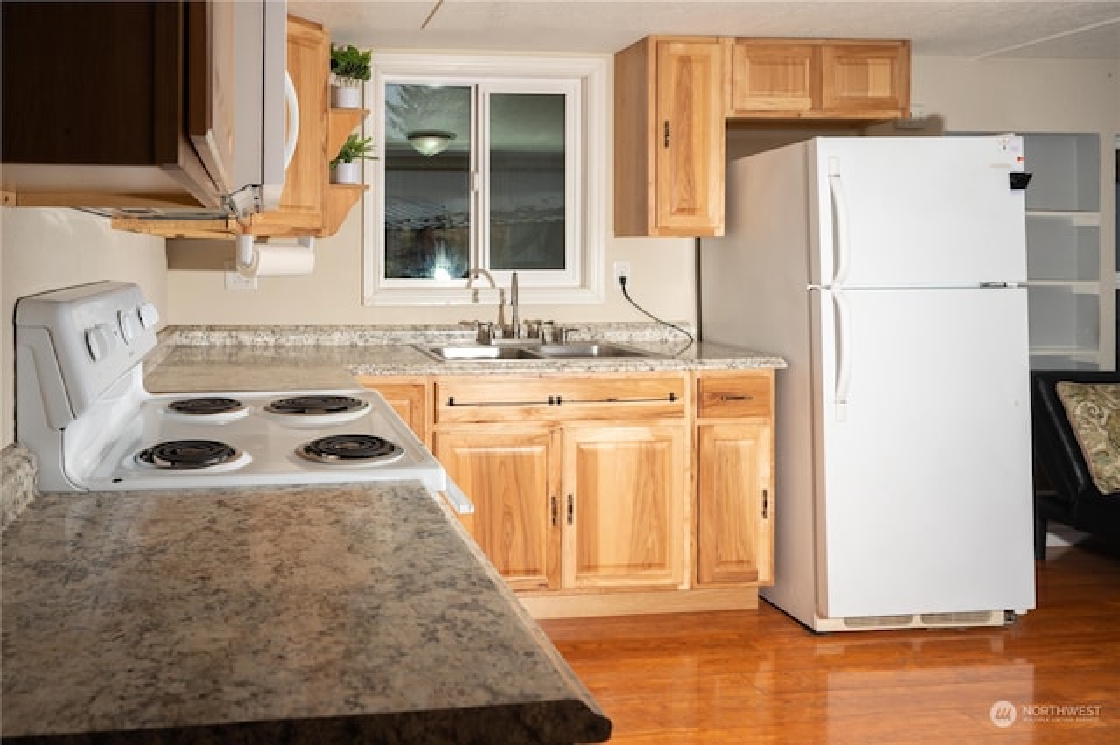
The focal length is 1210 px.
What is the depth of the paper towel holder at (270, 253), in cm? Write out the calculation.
Edges: (236, 256), (315, 259)
Physical span ~ 24.9 cm
Apparent span = sqrt((315 - 236)**2 + (259 - 256)**2) = 79 px
Depth = focal length * physical span / apparent span = 1210 * 24.9 / 79 = 381.4 cm
